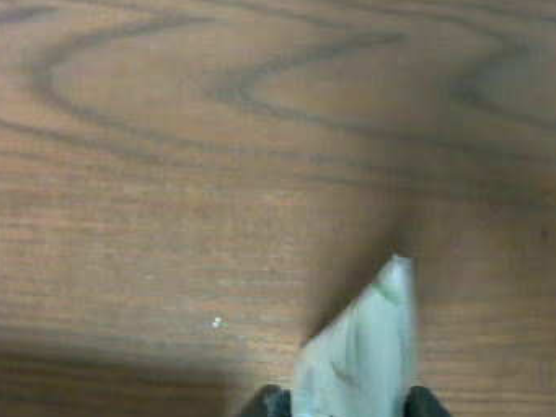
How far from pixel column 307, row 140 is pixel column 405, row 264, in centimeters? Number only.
8.6

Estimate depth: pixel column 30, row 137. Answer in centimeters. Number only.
30.6

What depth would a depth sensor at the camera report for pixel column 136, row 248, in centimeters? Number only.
29.0

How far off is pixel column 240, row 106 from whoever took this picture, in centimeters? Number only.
30.1

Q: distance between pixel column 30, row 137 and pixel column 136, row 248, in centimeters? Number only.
8.5

